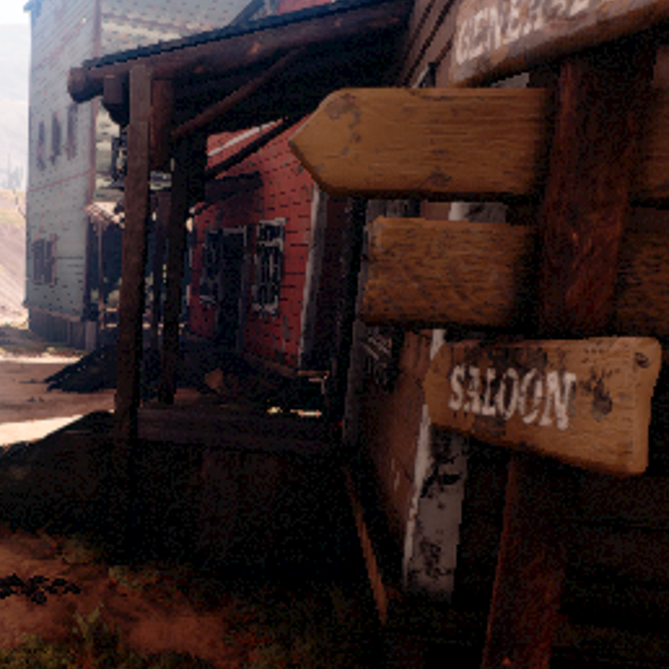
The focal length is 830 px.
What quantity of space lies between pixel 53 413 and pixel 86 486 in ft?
18.9

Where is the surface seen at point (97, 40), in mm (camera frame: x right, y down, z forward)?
(-6481, -7782, 22844)

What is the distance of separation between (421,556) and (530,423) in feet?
4.60

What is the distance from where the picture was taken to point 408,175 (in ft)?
7.91

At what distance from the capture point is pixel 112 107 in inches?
239

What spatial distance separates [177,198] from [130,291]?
7.86 feet

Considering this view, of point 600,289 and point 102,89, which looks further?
point 102,89

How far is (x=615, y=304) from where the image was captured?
2441 millimetres

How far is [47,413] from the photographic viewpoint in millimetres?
12047

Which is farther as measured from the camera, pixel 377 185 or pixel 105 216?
pixel 105 216

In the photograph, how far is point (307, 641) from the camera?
488 centimetres

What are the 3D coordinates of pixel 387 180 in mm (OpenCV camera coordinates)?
(117, -398, 2413)

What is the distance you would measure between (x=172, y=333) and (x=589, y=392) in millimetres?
6770

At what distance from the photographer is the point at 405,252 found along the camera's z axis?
2.31 meters

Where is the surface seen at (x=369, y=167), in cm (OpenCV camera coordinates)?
(7, -43, 241)

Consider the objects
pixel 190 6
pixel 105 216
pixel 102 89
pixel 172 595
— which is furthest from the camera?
pixel 190 6

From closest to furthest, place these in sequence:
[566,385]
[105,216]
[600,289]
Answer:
[566,385], [600,289], [105,216]

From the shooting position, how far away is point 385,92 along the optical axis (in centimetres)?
241

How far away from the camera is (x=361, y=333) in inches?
256

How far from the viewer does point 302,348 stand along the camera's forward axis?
13.1m

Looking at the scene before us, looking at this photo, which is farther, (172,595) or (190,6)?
(190,6)

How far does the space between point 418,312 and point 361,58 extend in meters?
5.39

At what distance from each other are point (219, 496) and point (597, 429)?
4.83m
